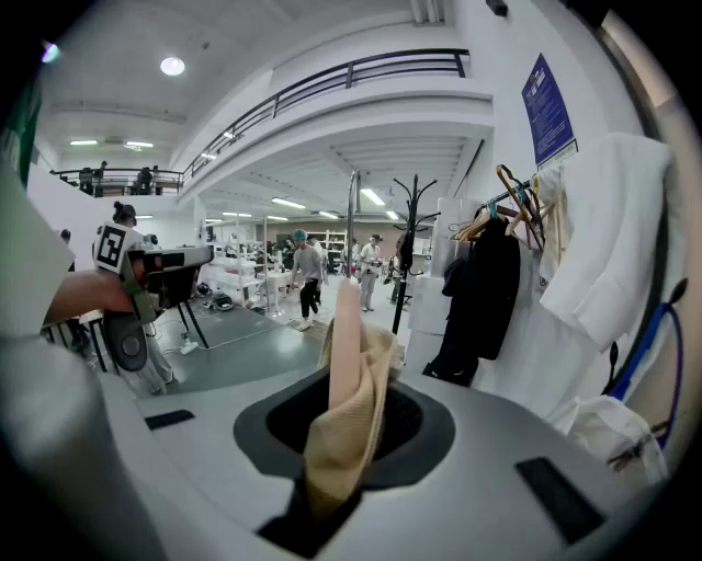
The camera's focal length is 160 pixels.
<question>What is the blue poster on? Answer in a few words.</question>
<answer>The white wall.</answer>
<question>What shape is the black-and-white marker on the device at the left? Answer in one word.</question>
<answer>Square</answer>
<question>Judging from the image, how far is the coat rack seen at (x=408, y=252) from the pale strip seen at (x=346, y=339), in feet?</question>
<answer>3.9 feet.</answer>
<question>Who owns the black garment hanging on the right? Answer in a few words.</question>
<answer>The photo can't tell.</answer>
